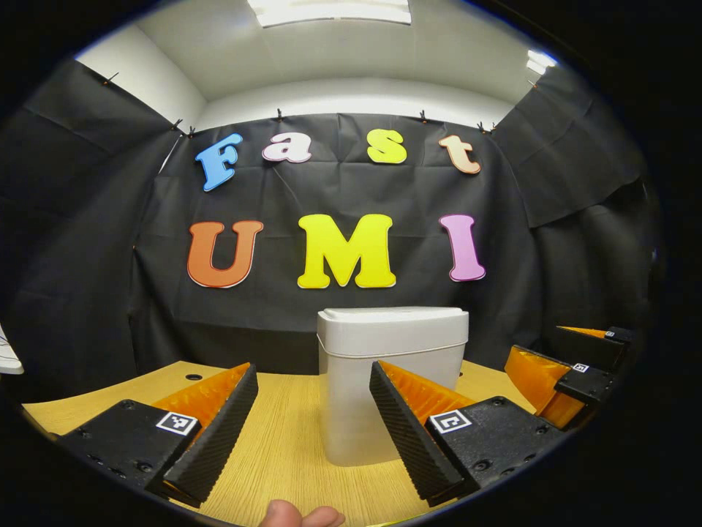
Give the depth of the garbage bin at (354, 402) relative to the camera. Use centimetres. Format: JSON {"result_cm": 22.9}
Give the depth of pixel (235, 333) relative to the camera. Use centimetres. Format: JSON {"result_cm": 68.5}
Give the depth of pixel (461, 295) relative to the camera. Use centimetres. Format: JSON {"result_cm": 81.2}
